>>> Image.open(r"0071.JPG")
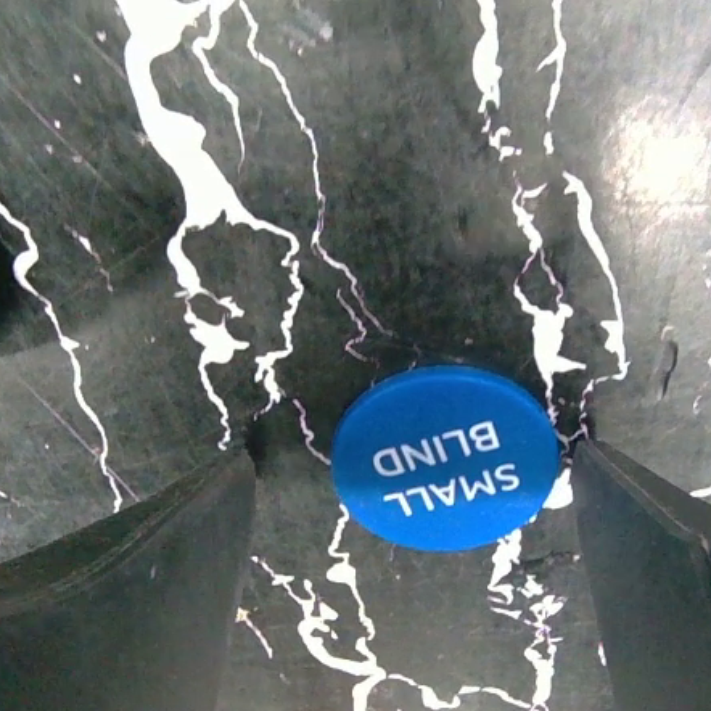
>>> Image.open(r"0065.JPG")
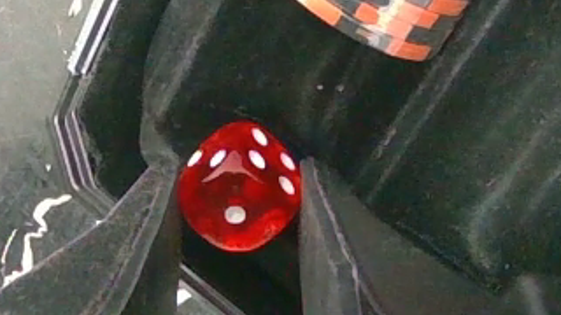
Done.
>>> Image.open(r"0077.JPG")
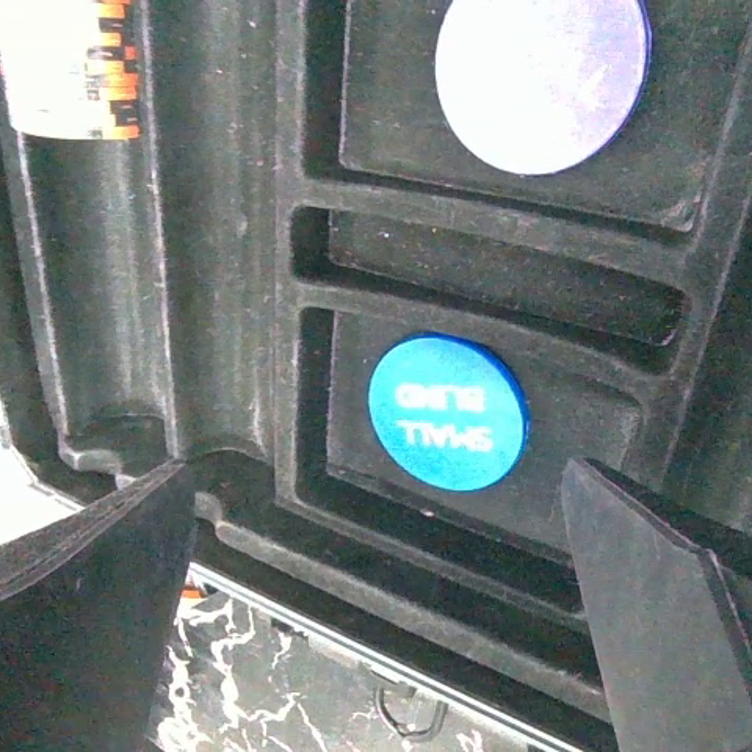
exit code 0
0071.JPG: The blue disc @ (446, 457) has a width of 4.7 cm.
